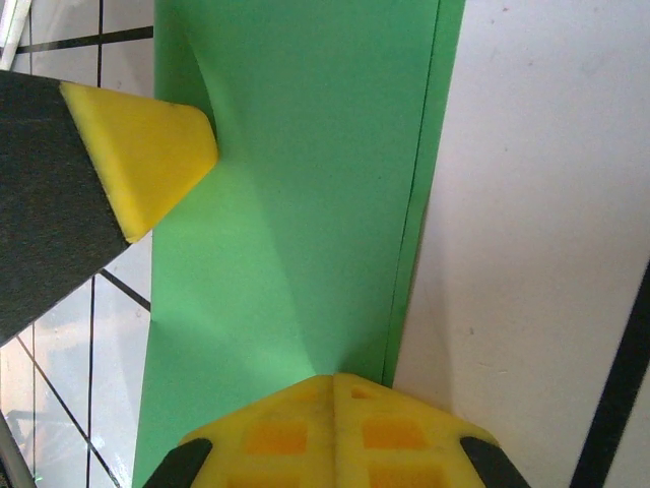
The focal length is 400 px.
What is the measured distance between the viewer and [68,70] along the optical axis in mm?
195

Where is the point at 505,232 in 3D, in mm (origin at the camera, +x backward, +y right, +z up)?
(-69, 31, 3)

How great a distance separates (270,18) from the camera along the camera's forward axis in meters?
0.101

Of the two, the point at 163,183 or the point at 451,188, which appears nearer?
the point at 451,188

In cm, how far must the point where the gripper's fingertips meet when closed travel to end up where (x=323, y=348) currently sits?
1.1

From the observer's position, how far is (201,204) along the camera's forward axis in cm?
12.5

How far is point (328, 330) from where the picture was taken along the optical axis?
0.096 metres

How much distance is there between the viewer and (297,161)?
9.9 cm

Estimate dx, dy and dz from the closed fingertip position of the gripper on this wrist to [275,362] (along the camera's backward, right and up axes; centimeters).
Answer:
(-1.6, -1.5, 0.3)

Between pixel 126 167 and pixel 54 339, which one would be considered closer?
pixel 126 167

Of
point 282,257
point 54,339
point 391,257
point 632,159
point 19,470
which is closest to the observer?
point 632,159

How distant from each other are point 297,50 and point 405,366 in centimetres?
7.7

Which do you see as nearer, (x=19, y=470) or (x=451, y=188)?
(x=451, y=188)

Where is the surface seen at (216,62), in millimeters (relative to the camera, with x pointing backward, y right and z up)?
(-115, -31, 54)

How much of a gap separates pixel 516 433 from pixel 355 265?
4.4 cm

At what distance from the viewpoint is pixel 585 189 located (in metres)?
0.061

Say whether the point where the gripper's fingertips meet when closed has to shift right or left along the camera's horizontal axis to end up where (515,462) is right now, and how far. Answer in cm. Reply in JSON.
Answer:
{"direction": "right", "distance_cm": 3.2}

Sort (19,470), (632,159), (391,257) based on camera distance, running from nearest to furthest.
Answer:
(632,159), (391,257), (19,470)

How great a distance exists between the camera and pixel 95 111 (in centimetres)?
8.1

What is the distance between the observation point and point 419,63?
0.250 feet

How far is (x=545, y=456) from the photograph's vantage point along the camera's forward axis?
6.7 centimetres

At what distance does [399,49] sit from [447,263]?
43 millimetres

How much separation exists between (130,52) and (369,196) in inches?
4.91

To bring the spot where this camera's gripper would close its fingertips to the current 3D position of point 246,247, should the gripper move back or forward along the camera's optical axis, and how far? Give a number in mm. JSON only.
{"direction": "forward", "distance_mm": 20}

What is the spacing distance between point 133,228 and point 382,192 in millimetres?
55

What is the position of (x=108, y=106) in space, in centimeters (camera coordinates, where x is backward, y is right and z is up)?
(-8.3, -4.5, 3.0)
